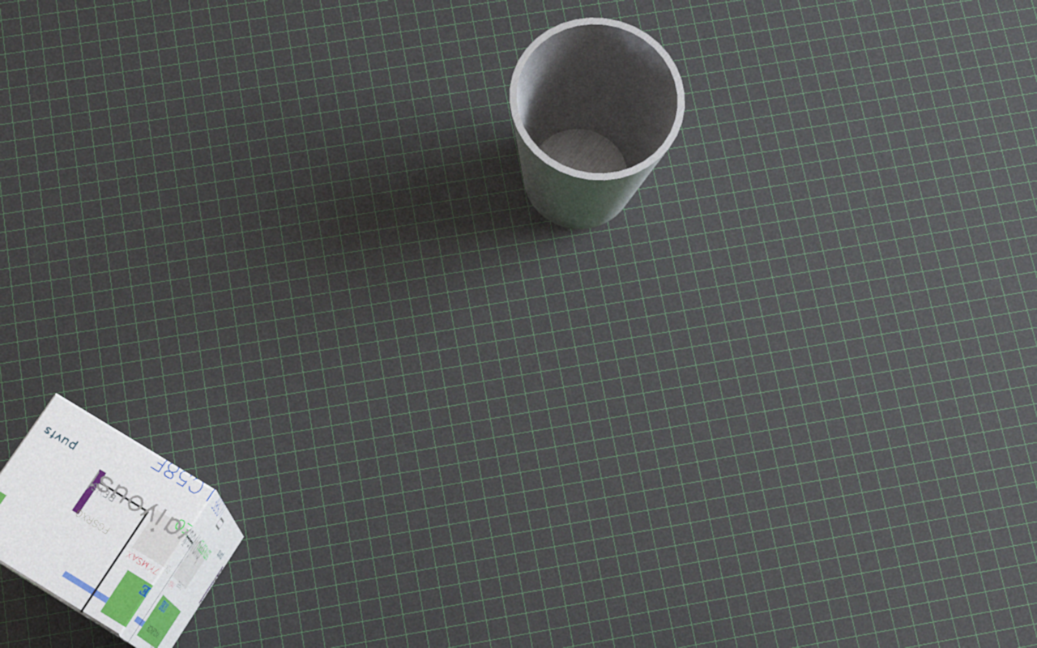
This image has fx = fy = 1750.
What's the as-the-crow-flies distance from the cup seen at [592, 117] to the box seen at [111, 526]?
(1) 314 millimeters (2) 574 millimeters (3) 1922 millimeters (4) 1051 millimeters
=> 1
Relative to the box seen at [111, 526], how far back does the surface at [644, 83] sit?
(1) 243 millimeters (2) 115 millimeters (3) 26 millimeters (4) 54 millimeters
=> 2
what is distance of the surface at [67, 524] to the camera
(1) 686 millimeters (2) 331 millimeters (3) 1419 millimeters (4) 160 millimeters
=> 1
